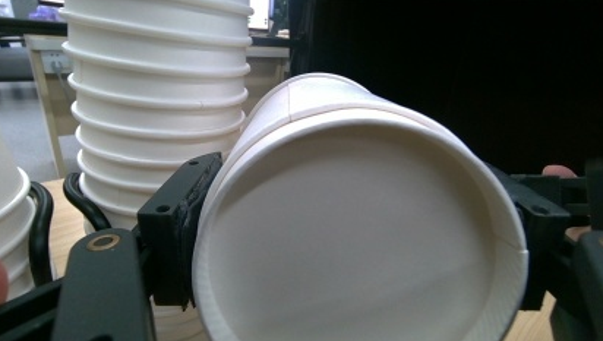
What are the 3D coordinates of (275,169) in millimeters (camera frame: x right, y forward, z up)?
(-6, 72, 0)

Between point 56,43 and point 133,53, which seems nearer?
point 133,53

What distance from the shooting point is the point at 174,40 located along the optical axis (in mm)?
129

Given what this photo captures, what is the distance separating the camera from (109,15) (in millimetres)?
123

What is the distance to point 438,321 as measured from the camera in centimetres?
8.0

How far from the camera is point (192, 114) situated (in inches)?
5.72

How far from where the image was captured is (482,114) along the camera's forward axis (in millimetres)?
1007

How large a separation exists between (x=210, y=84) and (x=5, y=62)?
3.517 m

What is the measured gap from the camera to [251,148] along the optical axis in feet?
0.233

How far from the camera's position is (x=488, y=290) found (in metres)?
0.078

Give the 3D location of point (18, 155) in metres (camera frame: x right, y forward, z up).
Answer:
(-1.658, 1.836, 0.086)

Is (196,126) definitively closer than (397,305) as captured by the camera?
No

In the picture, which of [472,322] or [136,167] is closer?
[472,322]

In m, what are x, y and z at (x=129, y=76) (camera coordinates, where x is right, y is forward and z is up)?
(-0.072, 0.131, 0.039)

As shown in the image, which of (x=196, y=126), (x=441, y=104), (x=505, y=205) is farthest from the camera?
(x=441, y=104)

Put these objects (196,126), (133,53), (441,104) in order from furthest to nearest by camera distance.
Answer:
(441,104), (196,126), (133,53)

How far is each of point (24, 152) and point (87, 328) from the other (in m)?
2.453

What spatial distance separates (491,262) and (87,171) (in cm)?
17.1

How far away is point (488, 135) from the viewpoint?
1001 millimetres

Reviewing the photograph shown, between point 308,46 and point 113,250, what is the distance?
1625mm

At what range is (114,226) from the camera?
0.516ft

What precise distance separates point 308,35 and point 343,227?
5.309 feet

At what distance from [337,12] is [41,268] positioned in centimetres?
159.4
